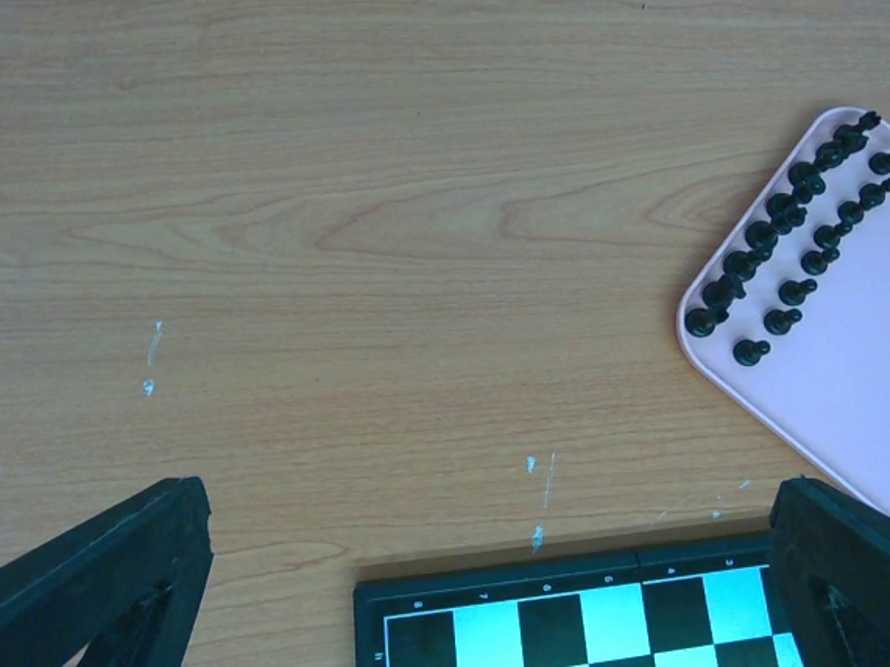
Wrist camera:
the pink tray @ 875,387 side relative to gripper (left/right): Right
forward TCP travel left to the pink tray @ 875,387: 0.234 metres
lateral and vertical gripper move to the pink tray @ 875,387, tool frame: Right by 0.230 metres, then down by 0.130 metres
